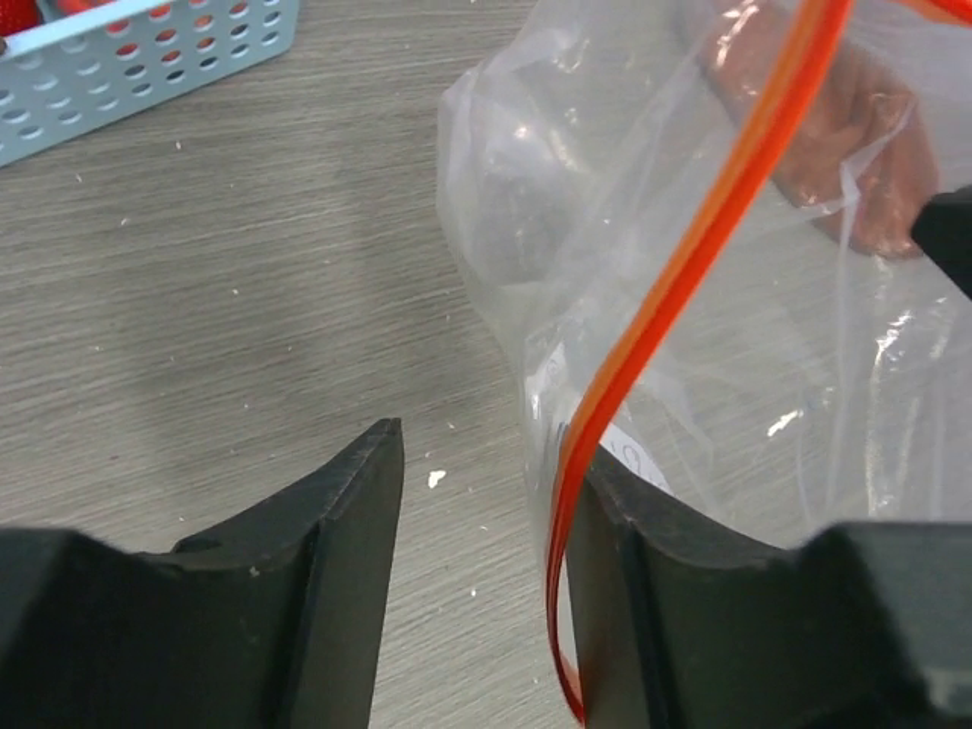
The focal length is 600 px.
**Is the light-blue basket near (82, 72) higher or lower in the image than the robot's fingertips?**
higher

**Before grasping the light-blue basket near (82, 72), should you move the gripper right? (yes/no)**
no

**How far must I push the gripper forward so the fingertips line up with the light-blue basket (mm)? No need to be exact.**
134

